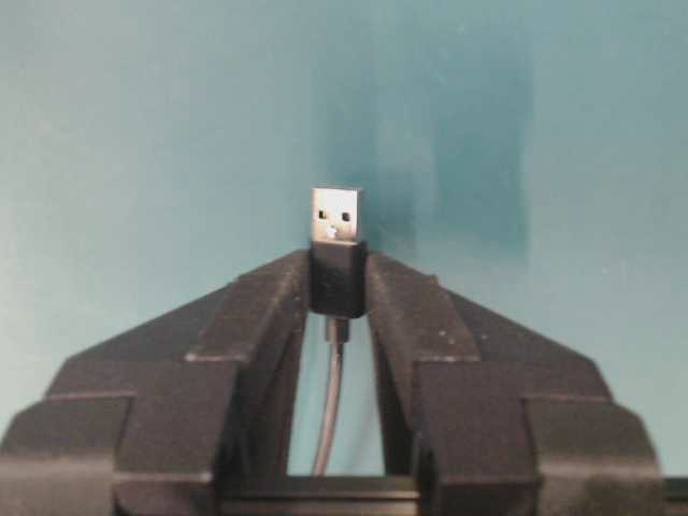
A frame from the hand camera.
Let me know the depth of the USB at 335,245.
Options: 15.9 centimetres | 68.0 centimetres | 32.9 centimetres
15.9 centimetres
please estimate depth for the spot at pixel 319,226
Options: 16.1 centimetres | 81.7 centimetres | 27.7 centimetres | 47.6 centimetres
16.1 centimetres
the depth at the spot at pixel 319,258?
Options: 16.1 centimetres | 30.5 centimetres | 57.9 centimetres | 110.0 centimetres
16.1 centimetres
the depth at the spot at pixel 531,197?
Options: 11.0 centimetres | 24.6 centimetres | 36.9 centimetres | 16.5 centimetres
16.5 centimetres
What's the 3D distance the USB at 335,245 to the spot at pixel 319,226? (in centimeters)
0.6 centimetres
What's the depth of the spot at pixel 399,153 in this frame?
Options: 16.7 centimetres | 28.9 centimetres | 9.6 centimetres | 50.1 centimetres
16.7 centimetres
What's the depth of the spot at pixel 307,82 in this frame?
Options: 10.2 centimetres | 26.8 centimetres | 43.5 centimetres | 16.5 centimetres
16.5 centimetres
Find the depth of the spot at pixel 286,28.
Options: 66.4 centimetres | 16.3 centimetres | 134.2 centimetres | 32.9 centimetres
16.3 centimetres
